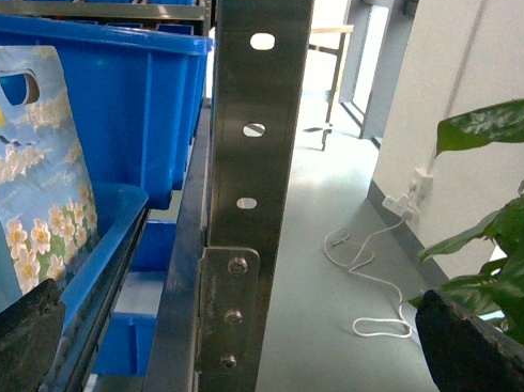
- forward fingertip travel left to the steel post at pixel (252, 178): 157 mm.
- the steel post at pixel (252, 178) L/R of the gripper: Right.
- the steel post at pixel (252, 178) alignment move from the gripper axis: Right 20 mm; down 51 mm.
